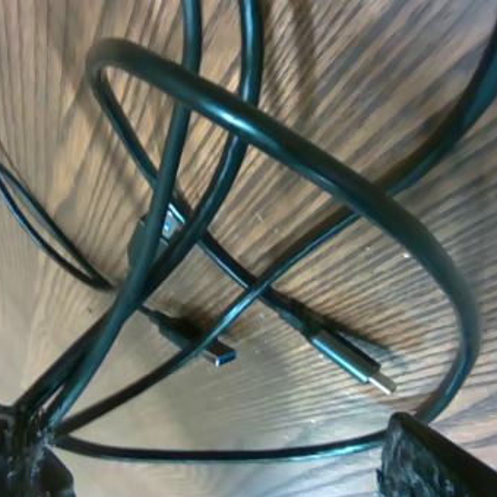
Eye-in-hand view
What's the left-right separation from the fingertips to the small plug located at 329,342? Right 0.038 m.
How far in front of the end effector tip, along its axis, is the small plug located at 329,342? 0.061 m.
